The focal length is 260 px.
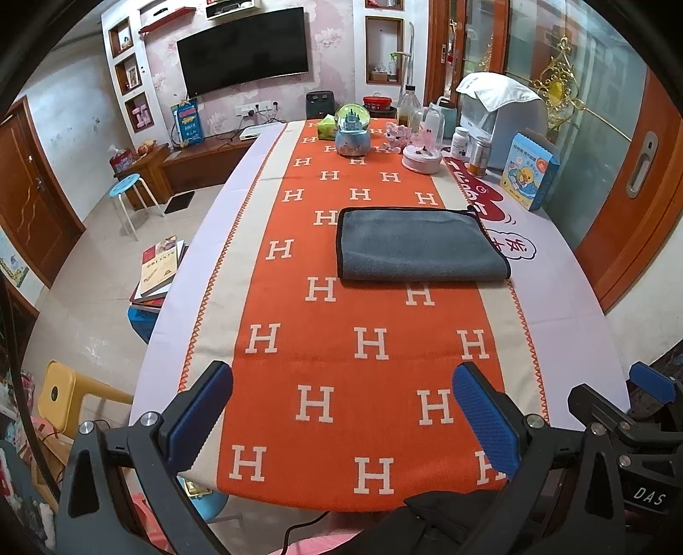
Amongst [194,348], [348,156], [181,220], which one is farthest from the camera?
[181,220]

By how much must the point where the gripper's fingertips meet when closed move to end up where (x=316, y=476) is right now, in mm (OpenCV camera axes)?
(-27, 179, 115)

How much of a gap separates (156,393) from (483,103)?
0.947 meters

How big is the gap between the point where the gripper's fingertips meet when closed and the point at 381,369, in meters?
0.213

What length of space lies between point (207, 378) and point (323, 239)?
0.404m

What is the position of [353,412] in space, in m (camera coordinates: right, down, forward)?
(0.016, 0.149, 0.293)

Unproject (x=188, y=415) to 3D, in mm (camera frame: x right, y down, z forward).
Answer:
(-50, 41, 69)

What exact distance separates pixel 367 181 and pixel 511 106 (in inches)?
18.73

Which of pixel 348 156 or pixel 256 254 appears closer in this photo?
pixel 256 254

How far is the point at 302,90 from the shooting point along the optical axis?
5.697ft

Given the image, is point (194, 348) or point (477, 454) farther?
point (194, 348)

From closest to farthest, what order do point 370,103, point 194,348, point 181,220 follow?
1. point 194,348
2. point 370,103
3. point 181,220

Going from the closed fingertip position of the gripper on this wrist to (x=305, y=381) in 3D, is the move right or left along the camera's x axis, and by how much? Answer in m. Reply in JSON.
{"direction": "left", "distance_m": 0.044}

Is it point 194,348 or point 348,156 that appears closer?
point 194,348

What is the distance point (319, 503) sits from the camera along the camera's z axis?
22.4 cm

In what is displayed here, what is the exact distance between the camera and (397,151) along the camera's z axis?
2.269ft

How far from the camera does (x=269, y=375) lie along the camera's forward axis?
32.3 cm

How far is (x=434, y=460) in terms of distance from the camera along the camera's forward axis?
24.9cm

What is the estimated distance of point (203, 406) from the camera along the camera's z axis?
79mm

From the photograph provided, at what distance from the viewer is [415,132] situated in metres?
0.557

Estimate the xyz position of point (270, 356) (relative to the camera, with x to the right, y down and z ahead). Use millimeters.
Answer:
(-94, 91, 340)

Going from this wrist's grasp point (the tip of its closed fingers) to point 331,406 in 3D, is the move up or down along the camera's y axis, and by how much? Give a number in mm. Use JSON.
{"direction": "down", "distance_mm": 108}

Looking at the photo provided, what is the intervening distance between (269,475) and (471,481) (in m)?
0.243

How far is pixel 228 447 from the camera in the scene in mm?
263

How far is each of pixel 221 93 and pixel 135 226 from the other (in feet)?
4.670

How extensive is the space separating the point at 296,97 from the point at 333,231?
6.676 feet

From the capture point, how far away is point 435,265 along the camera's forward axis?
0.399 meters
